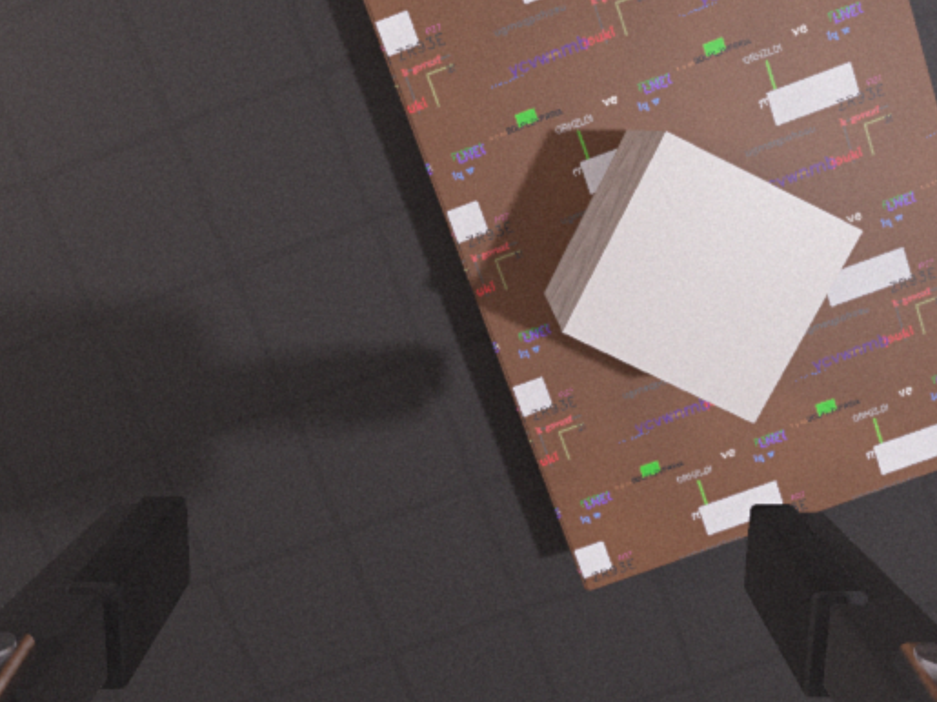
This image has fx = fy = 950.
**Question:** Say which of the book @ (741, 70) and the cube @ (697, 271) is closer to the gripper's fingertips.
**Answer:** The cube is nearest.

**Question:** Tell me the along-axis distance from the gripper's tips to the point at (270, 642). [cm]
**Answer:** Close to 13.7cm.

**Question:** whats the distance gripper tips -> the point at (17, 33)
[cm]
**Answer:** I'd put it at 20.8cm.

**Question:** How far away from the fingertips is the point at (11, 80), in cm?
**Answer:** The fingertips are 20.4cm from the point at (11, 80).

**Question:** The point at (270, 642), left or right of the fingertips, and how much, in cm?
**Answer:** Something like 6.4cm left.

